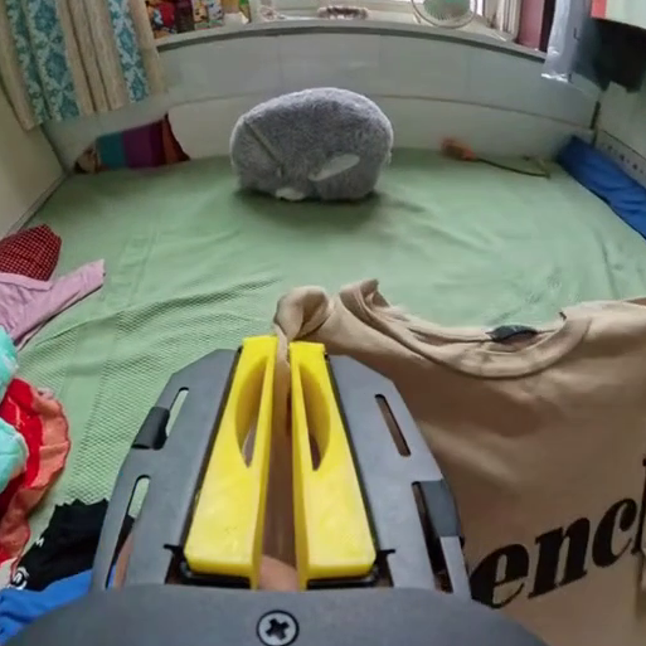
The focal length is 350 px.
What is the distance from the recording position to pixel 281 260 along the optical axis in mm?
691

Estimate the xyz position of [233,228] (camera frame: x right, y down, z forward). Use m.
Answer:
(-0.200, -0.218, 0.775)

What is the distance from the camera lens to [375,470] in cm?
7.8

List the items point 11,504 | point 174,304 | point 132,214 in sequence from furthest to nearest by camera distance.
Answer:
point 132,214
point 174,304
point 11,504

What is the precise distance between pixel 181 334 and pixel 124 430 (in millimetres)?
184

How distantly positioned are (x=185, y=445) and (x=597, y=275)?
920mm

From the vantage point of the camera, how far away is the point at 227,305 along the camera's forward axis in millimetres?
593

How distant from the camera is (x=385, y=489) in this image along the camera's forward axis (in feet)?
0.24

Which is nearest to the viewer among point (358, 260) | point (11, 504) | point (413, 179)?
point (11, 504)

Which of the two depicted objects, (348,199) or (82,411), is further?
(348,199)

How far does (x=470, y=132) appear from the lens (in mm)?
1144

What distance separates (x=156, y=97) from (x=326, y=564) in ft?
4.23

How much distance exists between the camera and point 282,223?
794mm

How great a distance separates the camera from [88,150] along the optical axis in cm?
100.2

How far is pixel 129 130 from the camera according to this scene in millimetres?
988

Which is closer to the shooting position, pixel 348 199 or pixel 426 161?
pixel 348 199

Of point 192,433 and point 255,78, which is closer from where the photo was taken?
point 192,433

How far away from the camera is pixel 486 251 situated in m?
0.74

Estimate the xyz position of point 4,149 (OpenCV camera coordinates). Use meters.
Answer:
(-0.921, -0.556, 0.710)

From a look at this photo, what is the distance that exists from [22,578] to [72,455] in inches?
7.36

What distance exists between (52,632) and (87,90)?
123.0 centimetres

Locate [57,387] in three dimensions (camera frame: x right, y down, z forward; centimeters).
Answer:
(-43.3, 9.6, 46.6)

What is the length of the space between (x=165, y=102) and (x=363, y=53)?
642 millimetres
